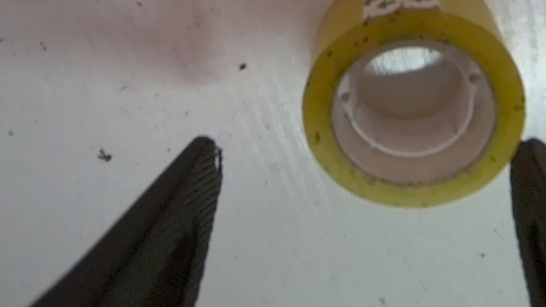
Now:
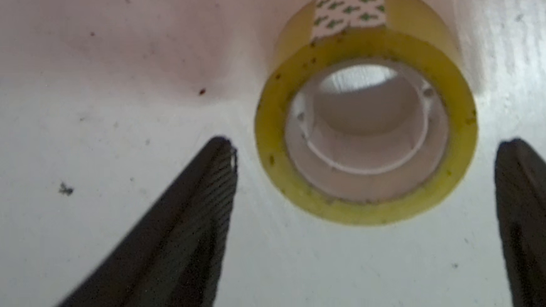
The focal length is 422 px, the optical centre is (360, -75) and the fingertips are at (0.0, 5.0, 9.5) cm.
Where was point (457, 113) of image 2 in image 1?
[505, 99]
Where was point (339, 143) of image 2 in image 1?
[380, 125]
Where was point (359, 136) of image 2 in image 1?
[398, 120]
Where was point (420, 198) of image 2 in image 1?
[462, 183]
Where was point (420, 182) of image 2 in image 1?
[463, 167]
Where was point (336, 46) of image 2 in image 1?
[388, 26]
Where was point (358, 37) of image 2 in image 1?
[411, 18]
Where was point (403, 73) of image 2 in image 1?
[452, 56]
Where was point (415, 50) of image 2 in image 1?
[467, 33]
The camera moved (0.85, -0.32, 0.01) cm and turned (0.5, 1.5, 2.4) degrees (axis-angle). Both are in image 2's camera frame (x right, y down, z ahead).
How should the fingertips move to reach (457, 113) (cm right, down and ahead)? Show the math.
Same point in image 1: (505, 99)
Lens distortion: small
Corrected for the turn = (505, 99) rotated by (-0.5, -1.5, -2.4) degrees = (500, 96)
Shift in x = 500 - 457 = 43 px
Pixels from centre = 500 - 360 = 140 px
Depth = (focal length * move right - pixels from centre * move ahead) / shift = (422 * 0.85 - 140 * 0.01) / 43 = (358.7 - 1.4) / 43 = 357.3 / 43 = 8.3 cm
Right of the camera: about 1.9 cm
Down from the camera: about 3.5 cm
Offset = (right, down, depth) - fingertips = (1.9, 3.5, 8.3) - (0.0, 5.0, 9.5) = (1.9, -1.5, -1.2) cm
Would closing now pinch that exact spot? no
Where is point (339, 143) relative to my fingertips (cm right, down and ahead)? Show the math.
Same point in image 1: (380, 125)
Lens distortion: small
Corrected for the turn = (380, 125) rotated by (-0.5, -1.5, -2.4) degrees = (377, 129)
Shift in x = 377 - 339 = 38 px
Pixels from centre = 377 - 360 = 17 px
Depth = (focal length * move right - pixels from centre * move ahead) / shift = (422 * 0.85 - 17 * 0.01) / 38 = (358.7 - 0.17) / 38 = 358.53 / 38 = 9.4 cm
Right of the camera: about -0.5 cm
Down from the camera: about 4.6 cm
Offset = (right, down, depth) - fingertips = (-0.5, 4.6, 9.4) - (0.0, 5.0, 9.5) = (-0.5, -0.4, -0.1) cm
Would closing now pinch that exact spot? yes
